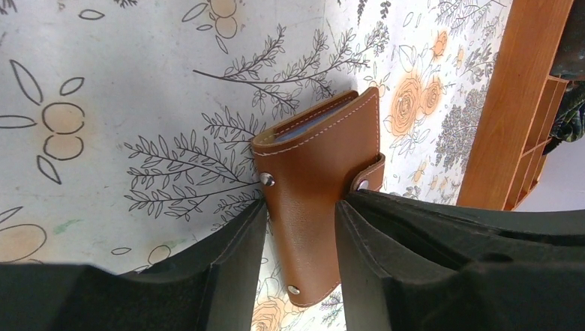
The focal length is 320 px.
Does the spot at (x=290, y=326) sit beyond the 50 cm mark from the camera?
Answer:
Nope
